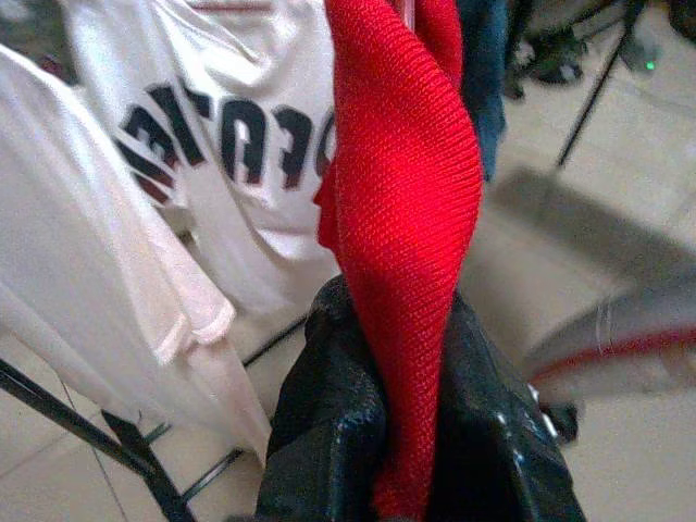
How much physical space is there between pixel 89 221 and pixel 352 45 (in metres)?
0.325

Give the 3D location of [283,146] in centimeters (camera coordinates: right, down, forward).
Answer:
(-7.9, -13.7, 52.3)

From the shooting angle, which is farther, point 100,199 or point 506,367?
point 100,199

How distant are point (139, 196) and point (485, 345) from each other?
12.16 inches

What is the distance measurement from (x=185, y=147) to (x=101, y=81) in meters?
0.109

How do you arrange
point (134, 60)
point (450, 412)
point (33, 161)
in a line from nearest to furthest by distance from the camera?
point (450, 412) < point (33, 161) < point (134, 60)

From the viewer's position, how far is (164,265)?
348 mm

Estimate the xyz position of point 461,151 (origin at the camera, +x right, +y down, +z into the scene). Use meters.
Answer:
(0.015, -0.015, 0.060)

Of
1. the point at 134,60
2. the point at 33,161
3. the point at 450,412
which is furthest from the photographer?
the point at 134,60

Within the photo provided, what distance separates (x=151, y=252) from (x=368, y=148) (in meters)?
0.329

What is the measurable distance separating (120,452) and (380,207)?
85.6 cm

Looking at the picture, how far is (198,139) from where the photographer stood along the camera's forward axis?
528 millimetres

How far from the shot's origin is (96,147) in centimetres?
28.6

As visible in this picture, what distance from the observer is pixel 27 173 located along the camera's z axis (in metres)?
0.311

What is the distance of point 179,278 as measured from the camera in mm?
356

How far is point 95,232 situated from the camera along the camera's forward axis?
13.00 inches

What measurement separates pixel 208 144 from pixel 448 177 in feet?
1.720

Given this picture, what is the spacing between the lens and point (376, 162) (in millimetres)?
60

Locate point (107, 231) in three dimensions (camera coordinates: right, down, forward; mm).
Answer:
(-181, -23, 327)

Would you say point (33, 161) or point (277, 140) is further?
point (277, 140)

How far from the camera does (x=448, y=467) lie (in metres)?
0.057

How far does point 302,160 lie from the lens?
0.536m

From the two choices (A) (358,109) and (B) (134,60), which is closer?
(A) (358,109)
